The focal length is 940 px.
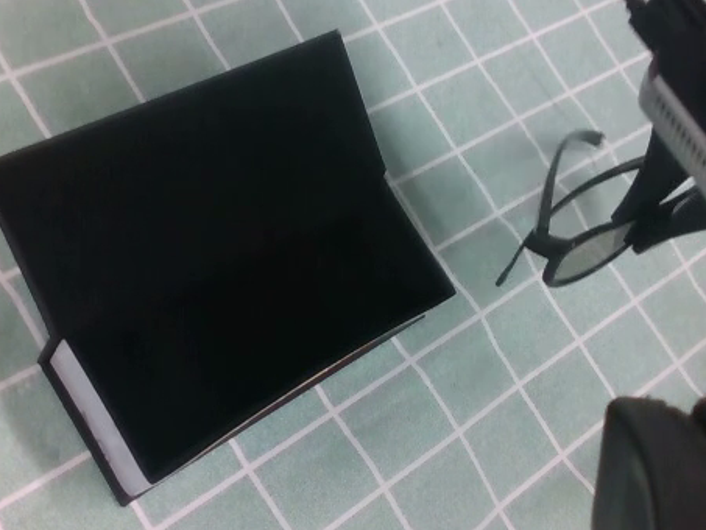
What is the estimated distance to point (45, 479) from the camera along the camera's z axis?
0.360 m

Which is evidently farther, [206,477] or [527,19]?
[527,19]

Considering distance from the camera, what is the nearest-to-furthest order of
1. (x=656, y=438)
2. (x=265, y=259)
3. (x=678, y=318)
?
(x=656, y=438) → (x=265, y=259) → (x=678, y=318)

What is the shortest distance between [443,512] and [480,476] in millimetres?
26

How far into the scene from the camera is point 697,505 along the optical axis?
3.27 inches

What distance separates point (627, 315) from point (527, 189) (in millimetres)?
85

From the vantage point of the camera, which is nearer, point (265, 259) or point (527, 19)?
point (265, 259)

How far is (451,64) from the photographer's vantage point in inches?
20.09

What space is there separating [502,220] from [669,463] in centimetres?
40.5

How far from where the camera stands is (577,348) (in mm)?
484

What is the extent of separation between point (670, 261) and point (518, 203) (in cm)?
9.7

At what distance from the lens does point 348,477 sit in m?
0.413

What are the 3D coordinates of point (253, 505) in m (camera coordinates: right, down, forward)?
(-0.042, 0.101, 0.392)

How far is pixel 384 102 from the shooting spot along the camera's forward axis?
0.485 m

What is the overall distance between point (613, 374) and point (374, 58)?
20.4cm

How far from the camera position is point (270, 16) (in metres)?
0.473

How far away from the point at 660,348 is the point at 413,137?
6.74 inches

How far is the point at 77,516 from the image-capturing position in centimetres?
36.0

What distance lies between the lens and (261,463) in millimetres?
399

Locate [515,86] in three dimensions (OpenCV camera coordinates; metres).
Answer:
(0.089, -0.098, 0.524)

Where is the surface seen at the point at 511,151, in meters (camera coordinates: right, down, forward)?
(0.085, -0.061, 0.508)

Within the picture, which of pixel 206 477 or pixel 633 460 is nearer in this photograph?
pixel 633 460

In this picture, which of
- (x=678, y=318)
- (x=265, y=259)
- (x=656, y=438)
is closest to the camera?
(x=656, y=438)
